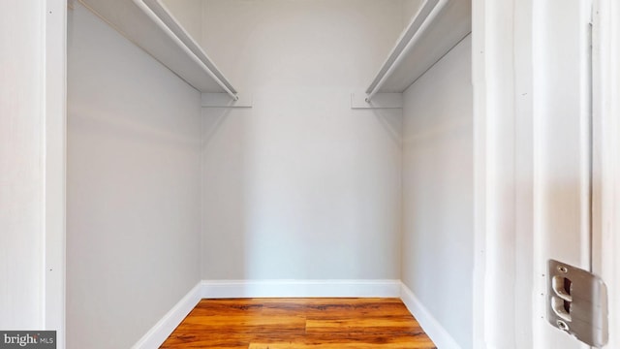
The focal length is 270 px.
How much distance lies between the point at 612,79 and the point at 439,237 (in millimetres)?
1454

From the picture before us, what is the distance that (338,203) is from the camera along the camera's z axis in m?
2.18

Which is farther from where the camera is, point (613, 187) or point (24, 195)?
point (24, 195)

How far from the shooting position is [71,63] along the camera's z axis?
1.01m

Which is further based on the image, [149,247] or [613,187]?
[149,247]

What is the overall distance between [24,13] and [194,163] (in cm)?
157

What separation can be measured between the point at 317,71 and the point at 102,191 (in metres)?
1.65

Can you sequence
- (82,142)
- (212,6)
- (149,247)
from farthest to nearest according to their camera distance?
(212,6) > (149,247) > (82,142)

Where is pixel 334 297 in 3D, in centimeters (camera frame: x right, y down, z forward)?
(20, 97, 215)

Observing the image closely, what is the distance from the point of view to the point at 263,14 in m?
2.15

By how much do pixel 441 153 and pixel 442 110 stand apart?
0.25m

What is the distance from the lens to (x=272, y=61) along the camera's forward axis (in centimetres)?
216

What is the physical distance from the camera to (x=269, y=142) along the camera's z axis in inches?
85.0

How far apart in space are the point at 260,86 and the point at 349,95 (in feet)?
2.34

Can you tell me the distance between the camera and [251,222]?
85.1 inches

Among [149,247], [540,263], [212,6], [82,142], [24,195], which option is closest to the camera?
[540,263]

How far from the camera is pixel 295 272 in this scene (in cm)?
217

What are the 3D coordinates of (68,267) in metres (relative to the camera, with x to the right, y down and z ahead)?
(-0.87, 0.33, 0.98)

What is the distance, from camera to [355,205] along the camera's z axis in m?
2.18

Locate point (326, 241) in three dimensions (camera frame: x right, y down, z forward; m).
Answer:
(0.14, 0.54, 2.18)

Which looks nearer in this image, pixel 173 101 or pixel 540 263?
pixel 540 263

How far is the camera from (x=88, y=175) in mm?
1087

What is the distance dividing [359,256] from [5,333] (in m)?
1.96
